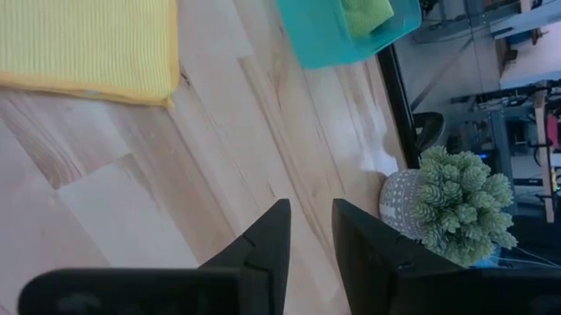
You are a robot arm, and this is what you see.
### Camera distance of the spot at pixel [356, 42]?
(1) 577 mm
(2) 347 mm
2

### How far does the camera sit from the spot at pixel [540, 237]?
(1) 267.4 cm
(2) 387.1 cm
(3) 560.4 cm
1

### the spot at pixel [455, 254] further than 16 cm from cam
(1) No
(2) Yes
2

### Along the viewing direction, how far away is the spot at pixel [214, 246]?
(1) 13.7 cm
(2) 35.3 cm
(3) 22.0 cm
3

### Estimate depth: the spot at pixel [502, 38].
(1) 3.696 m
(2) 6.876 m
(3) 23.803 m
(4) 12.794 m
1

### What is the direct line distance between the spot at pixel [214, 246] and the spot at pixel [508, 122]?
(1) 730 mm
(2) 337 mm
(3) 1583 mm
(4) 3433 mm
4

